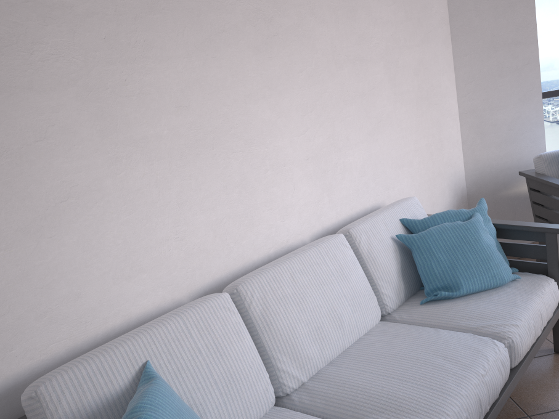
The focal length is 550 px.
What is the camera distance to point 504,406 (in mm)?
2176

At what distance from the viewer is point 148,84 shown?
1726 millimetres

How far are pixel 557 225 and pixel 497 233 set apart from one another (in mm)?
267

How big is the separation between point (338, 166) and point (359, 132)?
247mm

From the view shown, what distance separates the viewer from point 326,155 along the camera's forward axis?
8.07 feet

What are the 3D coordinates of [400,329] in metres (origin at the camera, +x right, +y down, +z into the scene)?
(0.46, 0.46, 2.08)

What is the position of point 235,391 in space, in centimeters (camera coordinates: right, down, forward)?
(-13, 53, 160)

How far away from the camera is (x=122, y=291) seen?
1.66 metres

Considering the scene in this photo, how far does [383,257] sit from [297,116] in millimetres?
697

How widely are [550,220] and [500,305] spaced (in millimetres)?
1404

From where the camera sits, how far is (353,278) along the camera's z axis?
2.14 meters

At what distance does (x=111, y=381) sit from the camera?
1.39 metres

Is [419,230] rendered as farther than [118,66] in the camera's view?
Yes

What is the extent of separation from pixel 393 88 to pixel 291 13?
2.89 ft

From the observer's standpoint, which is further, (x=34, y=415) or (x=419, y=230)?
(x=419, y=230)

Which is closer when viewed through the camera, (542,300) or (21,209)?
(21,209)

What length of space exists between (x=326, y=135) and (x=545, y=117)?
7.79ft

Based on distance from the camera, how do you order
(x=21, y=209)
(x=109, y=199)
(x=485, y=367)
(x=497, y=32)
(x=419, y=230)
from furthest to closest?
(x=497, y=32) → (x=419, y=230) → (x=485, y=367) → (x=109, y=199) → (x=21, y=209)

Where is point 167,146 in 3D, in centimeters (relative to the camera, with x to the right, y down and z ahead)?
(-37, -21, 178)

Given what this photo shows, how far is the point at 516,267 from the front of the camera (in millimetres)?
2558

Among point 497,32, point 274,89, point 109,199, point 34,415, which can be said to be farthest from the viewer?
point 497,32

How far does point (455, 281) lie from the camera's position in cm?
225

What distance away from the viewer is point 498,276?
2.28 metres
